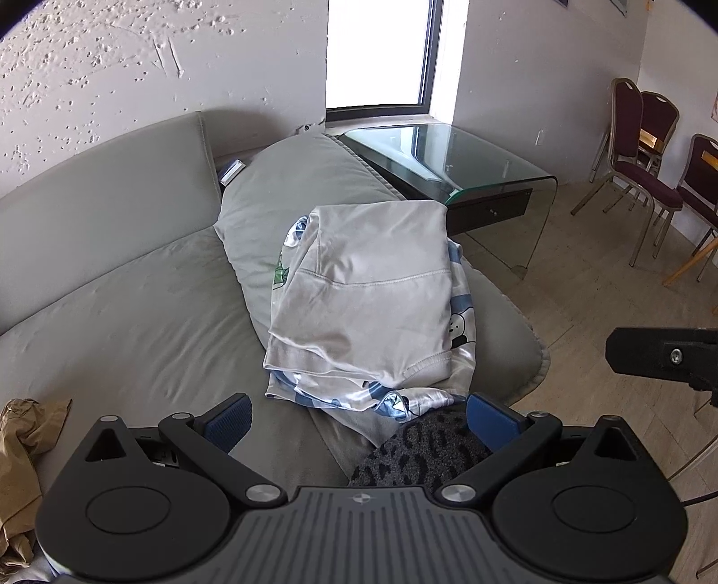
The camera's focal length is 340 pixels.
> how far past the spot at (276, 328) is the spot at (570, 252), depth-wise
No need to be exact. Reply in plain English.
The depth offset of the spot at (570, 252) relative to the spot at (276, 328) is 994 mm.
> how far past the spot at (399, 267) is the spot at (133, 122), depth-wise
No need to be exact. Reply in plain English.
The depth offset of the spot at (133, 122) relative to the spot at (399, 267) is 150 mm.
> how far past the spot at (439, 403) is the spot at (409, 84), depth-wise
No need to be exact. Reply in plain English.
The depth offset of the spot at (409, 84) relative to the spot at (439, 403) is 729 mm.
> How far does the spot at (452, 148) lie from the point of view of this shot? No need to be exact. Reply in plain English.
In this image, the depth of the spot at (452, 148) is roughly 904 mm.
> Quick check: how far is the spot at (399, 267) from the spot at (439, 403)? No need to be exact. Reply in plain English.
The spot at (399, 267) and the spot at (439, 403) sit about 175 mm from each other.
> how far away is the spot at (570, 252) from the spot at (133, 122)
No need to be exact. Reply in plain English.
Between the spot at (133, 122) and the spot at (570, 252), the distance is 1756 mm.
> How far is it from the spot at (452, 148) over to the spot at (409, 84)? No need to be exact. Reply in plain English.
Measured point to point, the spot at (452, 148) and the spot at (409, 84) are 391 mm apart.
